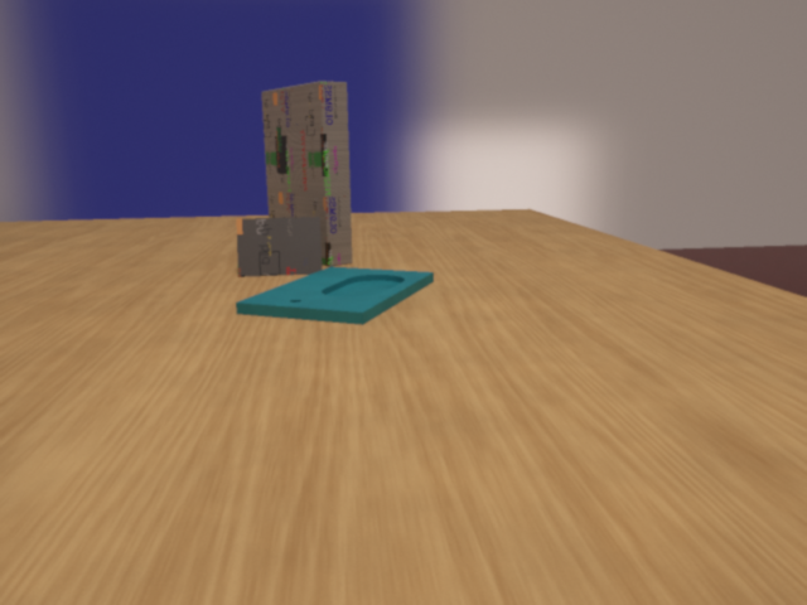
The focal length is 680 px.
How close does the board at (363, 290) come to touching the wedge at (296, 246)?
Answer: 0.6 in.
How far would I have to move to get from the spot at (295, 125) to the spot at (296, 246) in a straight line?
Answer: 5.4 in.
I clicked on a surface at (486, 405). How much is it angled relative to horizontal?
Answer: 0 deg.
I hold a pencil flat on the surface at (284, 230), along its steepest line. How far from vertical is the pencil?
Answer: 22 deg.
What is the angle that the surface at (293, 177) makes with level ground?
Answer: 90 deg.
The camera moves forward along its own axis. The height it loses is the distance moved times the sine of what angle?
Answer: 13 deg.
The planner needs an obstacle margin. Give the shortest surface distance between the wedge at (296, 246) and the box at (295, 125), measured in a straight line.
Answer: 0.7 in.
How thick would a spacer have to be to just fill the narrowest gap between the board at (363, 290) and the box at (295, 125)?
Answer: 2.0 in.
